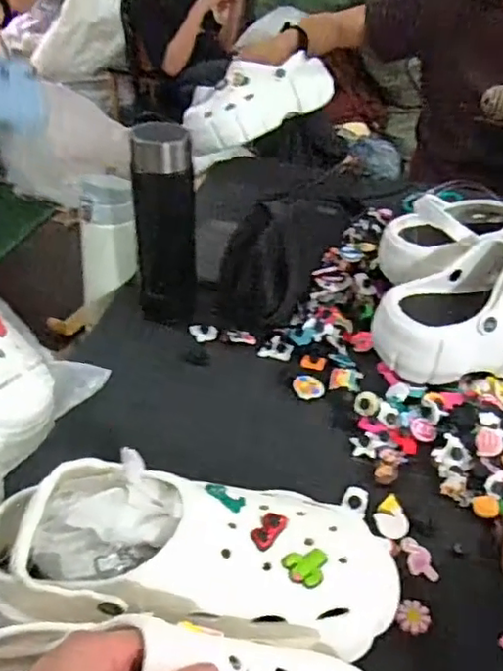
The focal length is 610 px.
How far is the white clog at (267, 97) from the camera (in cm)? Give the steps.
Opposite edges: (185, 128), (322, 62)
Real size: about 25.2 cm
Size in pixels = sqrt((322 - 185)^2 + (128 - 62)^2) = 152 px
Depth = focal length * real size / size in pixels = 610 * 25.2 / 152 = 101.1 cm
